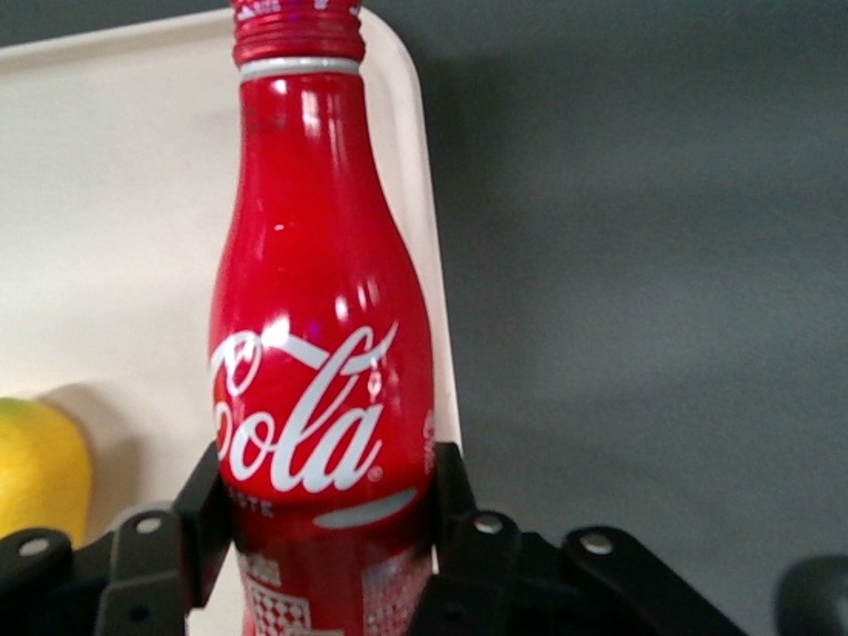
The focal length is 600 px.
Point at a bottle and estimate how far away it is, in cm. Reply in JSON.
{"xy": [320, 347], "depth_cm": 11.1}
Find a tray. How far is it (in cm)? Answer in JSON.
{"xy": [51, 180], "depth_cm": 21.2}
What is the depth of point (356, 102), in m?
0.119
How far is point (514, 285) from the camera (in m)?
0.200
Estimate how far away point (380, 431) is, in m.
0.116
